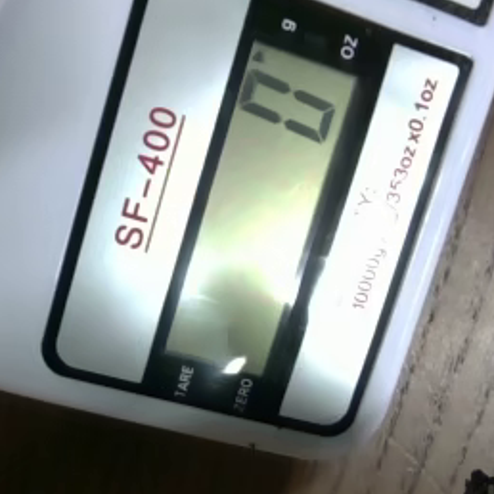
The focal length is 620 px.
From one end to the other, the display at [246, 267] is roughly 2.0 in.
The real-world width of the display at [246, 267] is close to 0.7 in.
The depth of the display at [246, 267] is 4.1 in.
